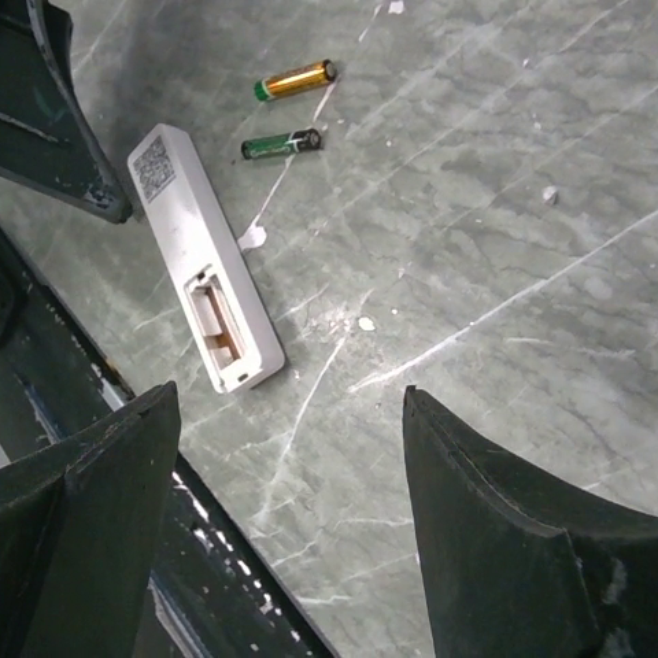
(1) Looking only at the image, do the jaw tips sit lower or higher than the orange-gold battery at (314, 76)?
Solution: lower
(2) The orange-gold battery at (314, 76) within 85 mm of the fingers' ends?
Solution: no
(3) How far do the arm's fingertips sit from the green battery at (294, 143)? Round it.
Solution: 0.17 m
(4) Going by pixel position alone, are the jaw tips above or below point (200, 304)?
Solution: below
